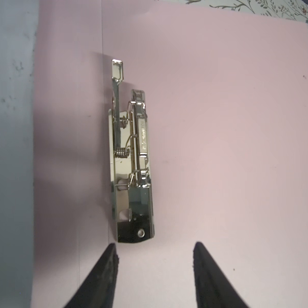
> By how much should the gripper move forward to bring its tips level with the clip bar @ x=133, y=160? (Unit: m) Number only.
0.056
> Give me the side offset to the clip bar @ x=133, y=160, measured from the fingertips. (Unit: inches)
left: 0.6
